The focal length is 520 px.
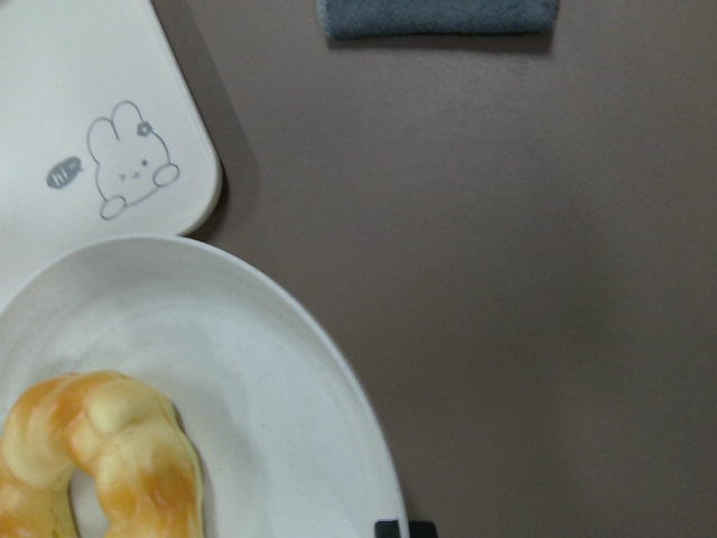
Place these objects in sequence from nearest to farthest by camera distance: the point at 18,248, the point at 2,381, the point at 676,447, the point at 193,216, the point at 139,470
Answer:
the point at 139,470, the point at 2,381, the point at 676,447, the point at 193,216, the point at 18,248

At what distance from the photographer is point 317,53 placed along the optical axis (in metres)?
0.289

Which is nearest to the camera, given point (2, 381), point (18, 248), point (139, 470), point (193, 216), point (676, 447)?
point (139, 470)

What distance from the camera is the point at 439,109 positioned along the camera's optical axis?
0.269 metres

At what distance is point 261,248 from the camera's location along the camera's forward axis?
0.290 m

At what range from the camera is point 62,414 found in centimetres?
18.1

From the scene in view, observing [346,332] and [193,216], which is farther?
[193,216]

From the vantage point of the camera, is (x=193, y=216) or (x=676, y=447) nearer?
(x=676, y=447)

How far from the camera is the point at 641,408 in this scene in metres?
0.237

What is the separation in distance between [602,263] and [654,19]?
4.68 inches

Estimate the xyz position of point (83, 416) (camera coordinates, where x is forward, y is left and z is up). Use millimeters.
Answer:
(176, 94, -51)

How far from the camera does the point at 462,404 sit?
25.7cm

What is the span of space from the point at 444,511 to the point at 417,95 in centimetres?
21.2

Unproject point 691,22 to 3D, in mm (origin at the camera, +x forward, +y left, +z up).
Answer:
(241, -155, 114)

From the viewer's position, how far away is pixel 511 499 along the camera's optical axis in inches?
9.78

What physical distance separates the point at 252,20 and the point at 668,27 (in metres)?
0.218

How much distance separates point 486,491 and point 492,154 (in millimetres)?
166

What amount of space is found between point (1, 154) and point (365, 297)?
0.865ft

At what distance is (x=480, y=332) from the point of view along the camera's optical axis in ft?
0.844

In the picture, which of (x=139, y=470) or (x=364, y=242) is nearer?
(x=139, y=470)

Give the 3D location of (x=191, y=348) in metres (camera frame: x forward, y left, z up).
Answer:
(0.188, 0.061, -0.029)

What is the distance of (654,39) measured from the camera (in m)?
0.244

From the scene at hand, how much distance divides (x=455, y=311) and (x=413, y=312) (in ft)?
0.069
